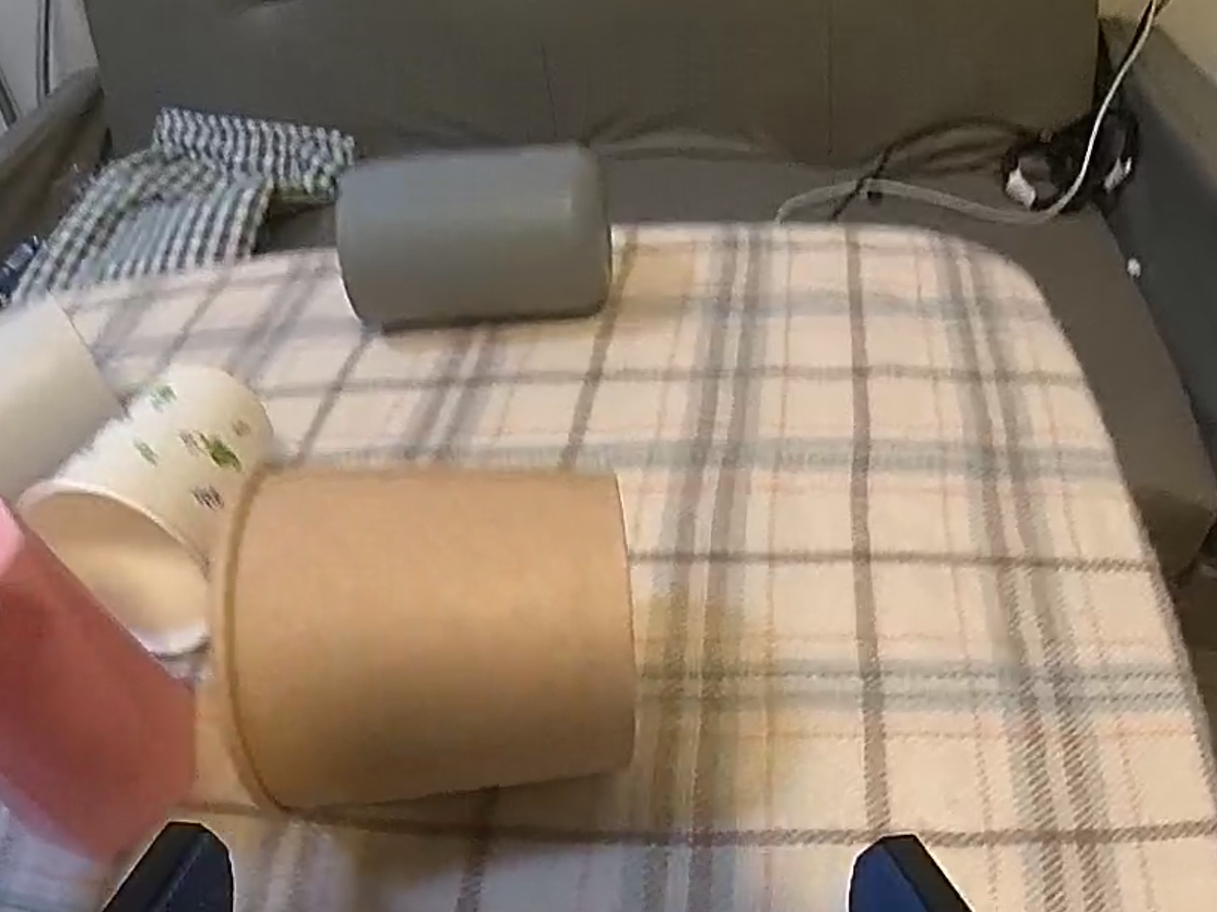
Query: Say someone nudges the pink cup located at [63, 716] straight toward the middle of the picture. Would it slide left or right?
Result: right
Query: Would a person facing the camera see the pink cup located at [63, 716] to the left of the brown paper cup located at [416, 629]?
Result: no
